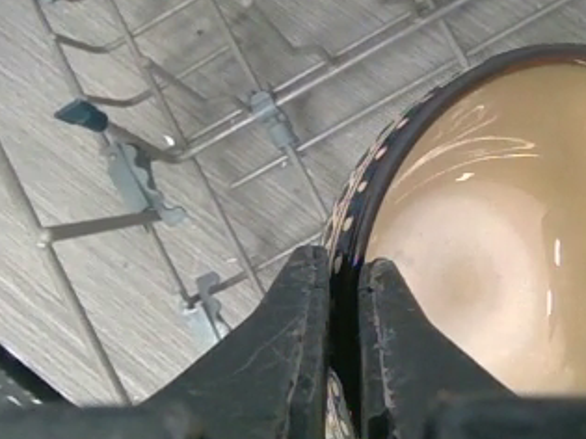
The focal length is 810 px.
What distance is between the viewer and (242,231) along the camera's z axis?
418mm

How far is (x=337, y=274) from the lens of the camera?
0.133 meters

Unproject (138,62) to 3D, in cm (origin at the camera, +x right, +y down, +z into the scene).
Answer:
(-7.9, -8.2, 42.1)

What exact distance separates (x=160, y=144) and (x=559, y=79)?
28.5 centimetres

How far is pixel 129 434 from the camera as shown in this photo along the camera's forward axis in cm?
3.5

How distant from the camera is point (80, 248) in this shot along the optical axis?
44.0 cm

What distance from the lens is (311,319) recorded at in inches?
4.27

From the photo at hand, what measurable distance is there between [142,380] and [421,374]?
1.207ft

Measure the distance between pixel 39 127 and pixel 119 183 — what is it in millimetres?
121

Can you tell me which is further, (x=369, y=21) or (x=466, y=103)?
(x=369, y=21)

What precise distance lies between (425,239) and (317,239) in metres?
0.230

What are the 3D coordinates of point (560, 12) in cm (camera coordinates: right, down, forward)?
(12.9, -10.0, 37.2)

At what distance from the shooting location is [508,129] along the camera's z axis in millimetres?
176

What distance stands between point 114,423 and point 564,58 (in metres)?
0.152

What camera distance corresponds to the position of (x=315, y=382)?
8.7 cm

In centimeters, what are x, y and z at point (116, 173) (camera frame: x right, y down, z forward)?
(-7.3, -2.0, 34.3)

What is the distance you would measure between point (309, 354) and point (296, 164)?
1.029 feet

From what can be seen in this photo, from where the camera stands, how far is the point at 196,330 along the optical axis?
425 mm

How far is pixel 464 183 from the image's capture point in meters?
0.180
